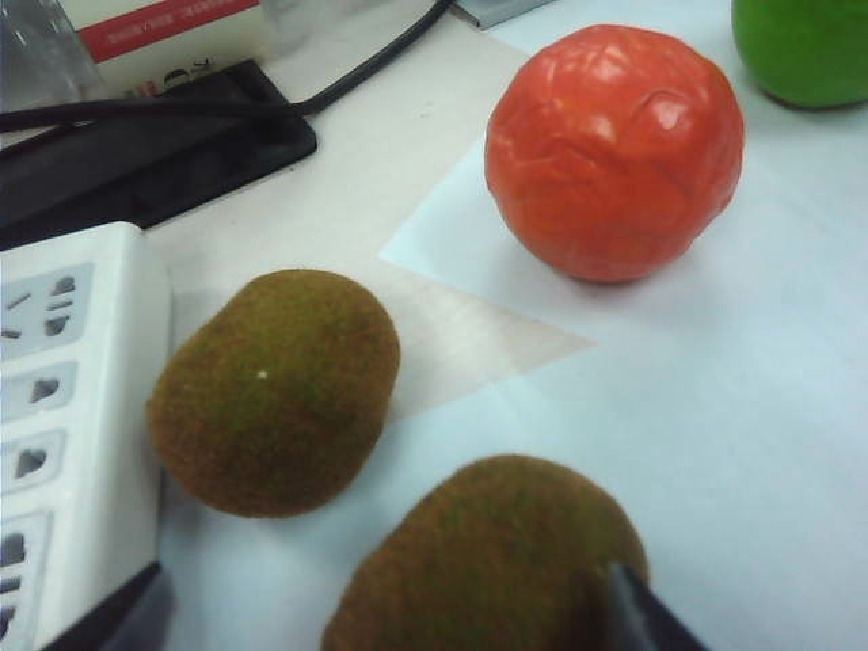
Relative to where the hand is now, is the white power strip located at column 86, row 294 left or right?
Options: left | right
left
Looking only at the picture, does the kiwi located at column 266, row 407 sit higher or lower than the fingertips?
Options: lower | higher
higher
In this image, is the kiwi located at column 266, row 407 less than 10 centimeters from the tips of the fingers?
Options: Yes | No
Yes
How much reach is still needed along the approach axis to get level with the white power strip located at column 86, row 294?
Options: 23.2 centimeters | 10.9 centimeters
10.9 centimeters
